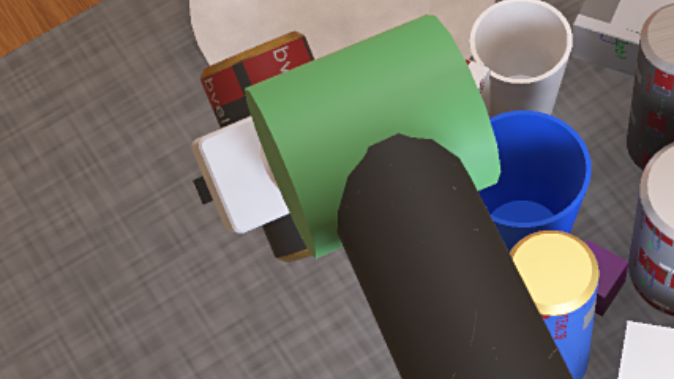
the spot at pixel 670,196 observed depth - 38 inches
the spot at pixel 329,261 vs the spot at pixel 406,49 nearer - The spot at pixel 406,49
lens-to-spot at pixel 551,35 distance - 43 inches
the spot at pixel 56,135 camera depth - 46 inches
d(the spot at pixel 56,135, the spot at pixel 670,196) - 17 inches
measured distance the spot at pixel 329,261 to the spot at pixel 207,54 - 7 inches
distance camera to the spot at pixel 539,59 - 44 inches
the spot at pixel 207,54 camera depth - 45 inches
